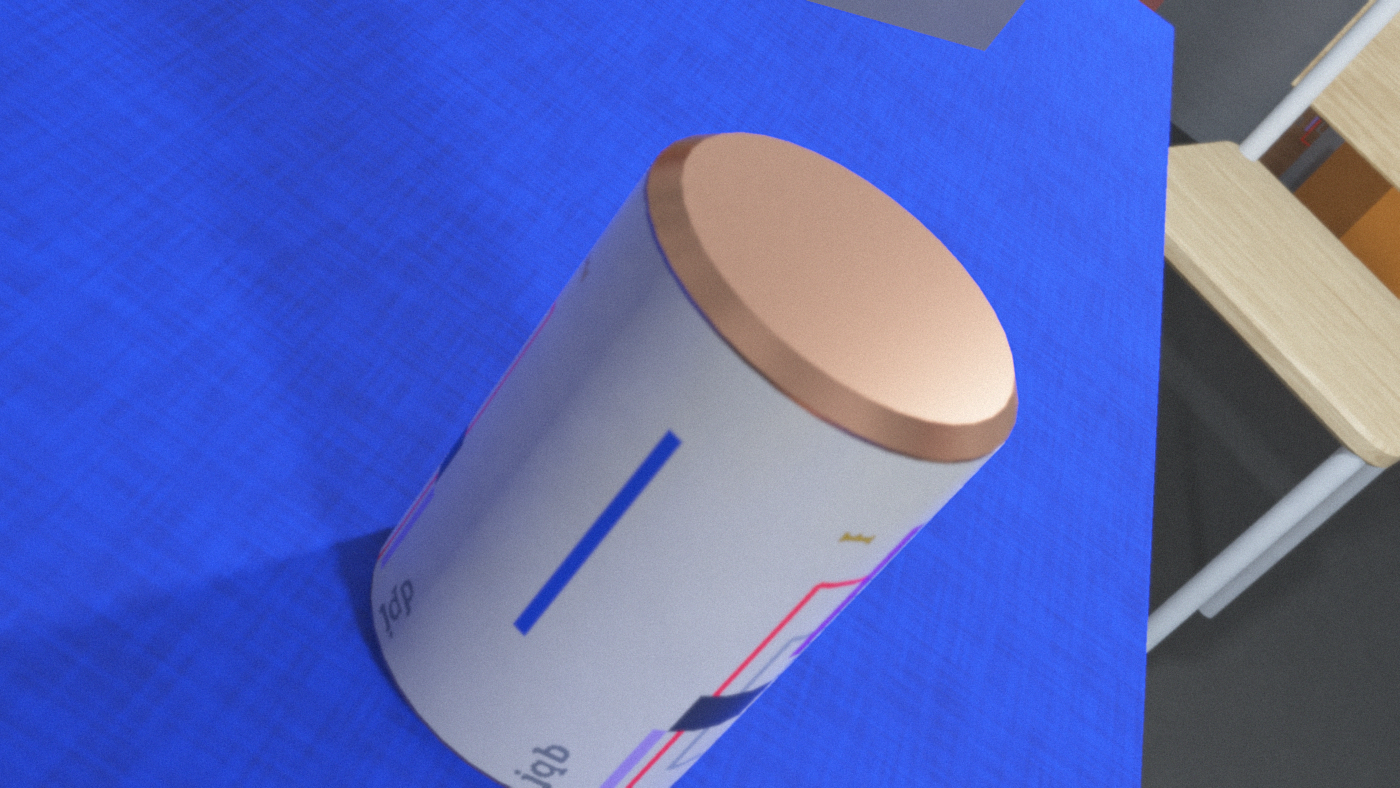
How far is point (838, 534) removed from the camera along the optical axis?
27.2 centimetres

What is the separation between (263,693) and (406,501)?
63mm

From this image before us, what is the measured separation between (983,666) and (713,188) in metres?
0.192

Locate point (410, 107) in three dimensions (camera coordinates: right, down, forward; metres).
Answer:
(-0.077, -0.076, 0.456)

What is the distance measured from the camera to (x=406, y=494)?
354mm

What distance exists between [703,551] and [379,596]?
0.077 meters

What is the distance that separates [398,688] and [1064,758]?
181 millimetres

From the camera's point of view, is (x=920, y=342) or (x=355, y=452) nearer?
(x=920, y=342)

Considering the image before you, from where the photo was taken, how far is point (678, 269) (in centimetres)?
26.0

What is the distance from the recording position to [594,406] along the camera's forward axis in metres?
0.273

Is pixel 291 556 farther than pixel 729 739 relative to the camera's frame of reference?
No

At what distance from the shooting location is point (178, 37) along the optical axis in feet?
1.378

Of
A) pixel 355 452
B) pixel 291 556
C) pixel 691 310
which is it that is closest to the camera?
pixel 691 310

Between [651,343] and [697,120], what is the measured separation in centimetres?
29.1

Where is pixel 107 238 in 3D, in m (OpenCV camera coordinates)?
(-0.123, -0.032, 0.357)

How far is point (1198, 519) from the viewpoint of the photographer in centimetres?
244.5

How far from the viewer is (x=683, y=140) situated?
28.8 centimetres

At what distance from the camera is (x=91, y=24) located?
0.404 meters

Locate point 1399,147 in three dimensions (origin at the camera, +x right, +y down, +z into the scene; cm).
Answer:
(82.6, -29.1, 203.6)

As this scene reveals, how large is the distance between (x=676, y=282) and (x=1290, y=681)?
2191 millimetres

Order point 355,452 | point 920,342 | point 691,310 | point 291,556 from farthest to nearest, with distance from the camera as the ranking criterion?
point 355,452 → point 291,556 → point 920,342 → point 691,310

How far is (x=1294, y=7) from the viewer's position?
11.406 feet
